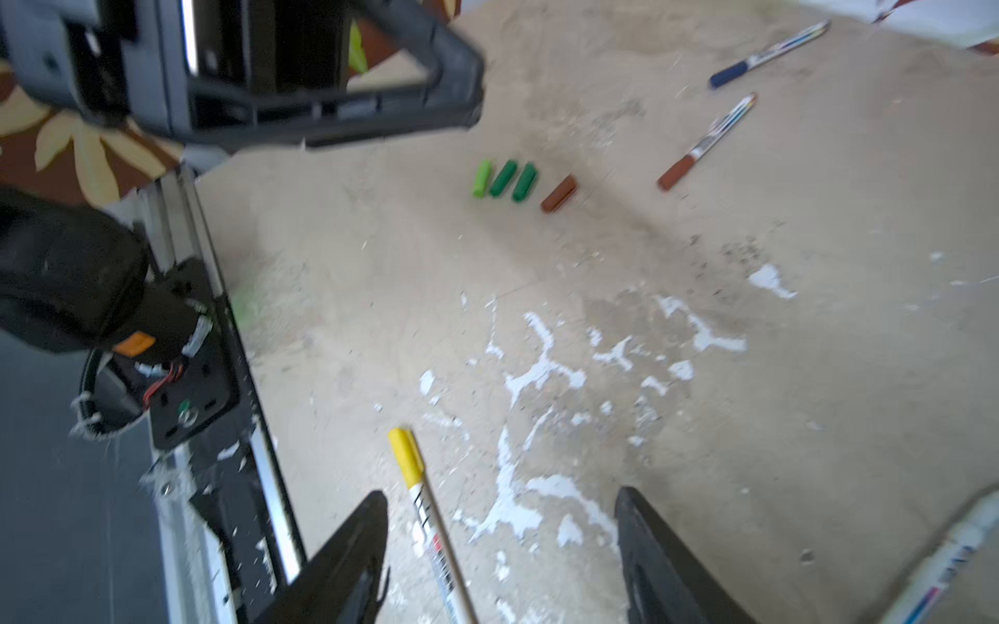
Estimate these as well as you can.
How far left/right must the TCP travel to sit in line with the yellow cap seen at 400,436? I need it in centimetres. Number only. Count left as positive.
6.9

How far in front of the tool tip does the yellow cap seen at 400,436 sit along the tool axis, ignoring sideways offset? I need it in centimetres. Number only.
12.9

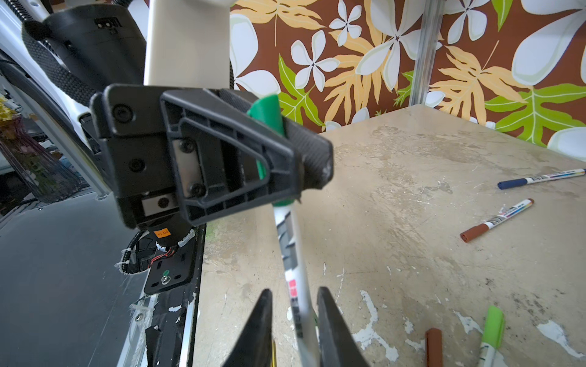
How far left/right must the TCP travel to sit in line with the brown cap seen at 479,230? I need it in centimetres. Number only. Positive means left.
-27.2

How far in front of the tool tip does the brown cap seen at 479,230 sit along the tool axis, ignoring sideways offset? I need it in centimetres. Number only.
17.2

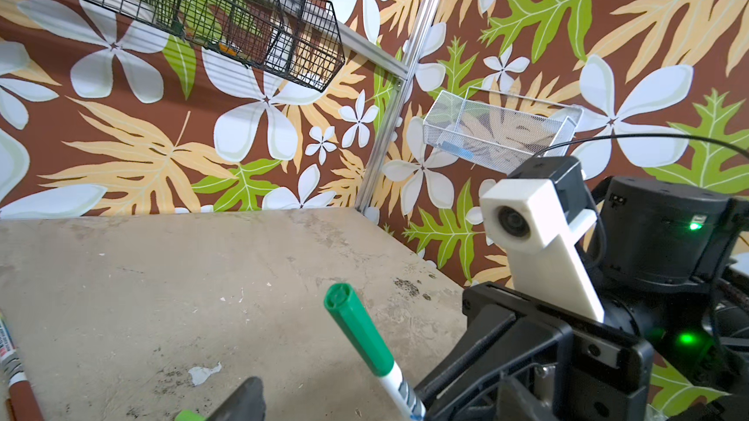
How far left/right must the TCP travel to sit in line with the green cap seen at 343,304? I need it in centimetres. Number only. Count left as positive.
1.2

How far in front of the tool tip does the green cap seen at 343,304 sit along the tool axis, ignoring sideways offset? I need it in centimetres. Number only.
2.0

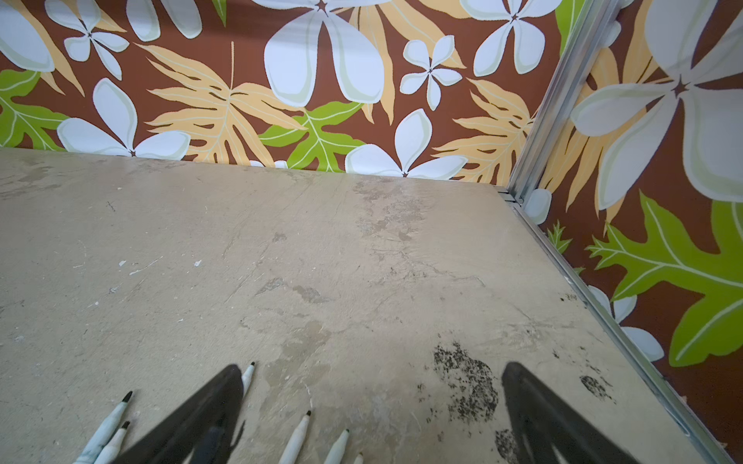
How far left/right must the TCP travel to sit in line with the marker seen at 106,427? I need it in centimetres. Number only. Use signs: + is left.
15.9

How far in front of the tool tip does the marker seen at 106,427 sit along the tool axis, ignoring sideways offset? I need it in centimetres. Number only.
3.1

